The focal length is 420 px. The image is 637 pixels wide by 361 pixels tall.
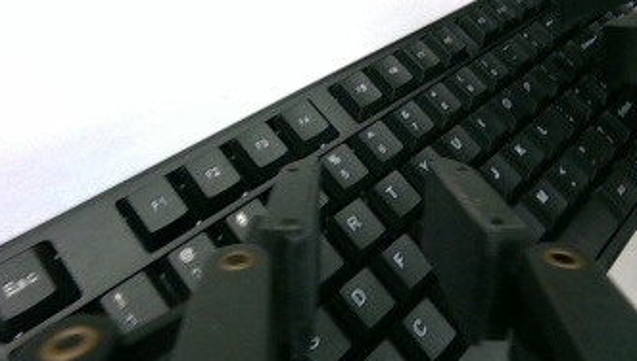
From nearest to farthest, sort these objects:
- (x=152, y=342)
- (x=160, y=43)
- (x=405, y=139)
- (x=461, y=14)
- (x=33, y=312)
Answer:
(x=152, y=342), (x=33, y=312), (x=405, y=139), (x=160, y=43), (x=461, y=14)

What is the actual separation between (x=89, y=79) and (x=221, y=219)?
0.285 ft

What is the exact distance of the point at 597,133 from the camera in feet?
0.60

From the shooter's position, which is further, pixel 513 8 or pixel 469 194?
pixel 513 8

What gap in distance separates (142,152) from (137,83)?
0.03 meters

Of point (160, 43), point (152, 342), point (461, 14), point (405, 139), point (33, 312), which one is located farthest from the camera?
point (461, 14)

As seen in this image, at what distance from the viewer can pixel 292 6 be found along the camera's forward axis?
0.21 meters

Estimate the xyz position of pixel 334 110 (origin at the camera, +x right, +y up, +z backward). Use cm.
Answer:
(0.7, 2.7, -15.9)

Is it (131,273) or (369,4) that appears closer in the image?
(131,273)

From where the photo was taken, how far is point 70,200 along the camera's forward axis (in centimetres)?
14.3

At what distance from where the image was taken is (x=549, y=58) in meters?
0.20

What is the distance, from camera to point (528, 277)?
0.214 ft

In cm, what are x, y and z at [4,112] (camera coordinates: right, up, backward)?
(-11.2, 2.5, -15.3)

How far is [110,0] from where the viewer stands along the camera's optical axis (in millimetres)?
187

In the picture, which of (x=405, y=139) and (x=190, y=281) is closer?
(x=190, y=281)

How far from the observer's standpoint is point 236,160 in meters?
0.14

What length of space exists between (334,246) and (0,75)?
140 millimetres

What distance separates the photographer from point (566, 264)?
0.07 m

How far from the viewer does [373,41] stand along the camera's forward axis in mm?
210

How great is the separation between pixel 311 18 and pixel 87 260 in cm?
15.1

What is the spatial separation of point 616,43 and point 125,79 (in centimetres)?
17.9

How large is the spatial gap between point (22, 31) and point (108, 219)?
10.3 cm

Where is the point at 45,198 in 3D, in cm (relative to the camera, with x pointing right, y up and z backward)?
(-9.0, -0.6, -14.2)
